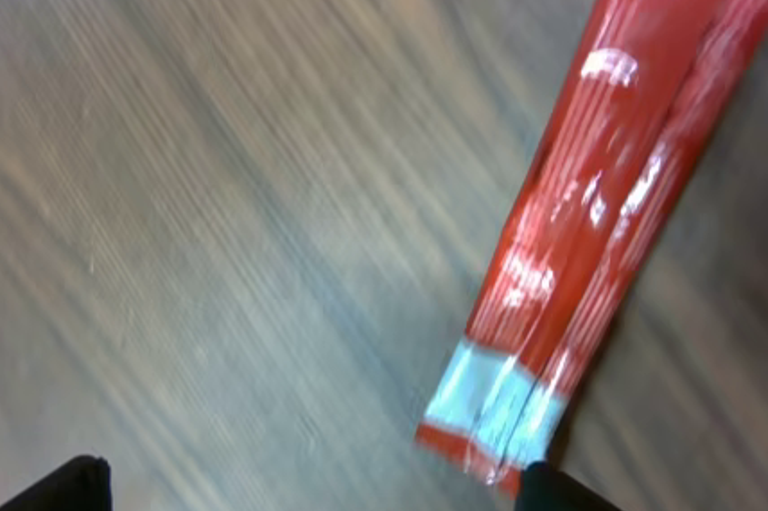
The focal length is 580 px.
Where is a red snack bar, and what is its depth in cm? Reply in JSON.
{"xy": [688, 8], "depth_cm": 10.5}
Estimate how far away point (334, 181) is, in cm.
16.3
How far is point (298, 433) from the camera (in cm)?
18.8
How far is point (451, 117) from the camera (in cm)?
14.2
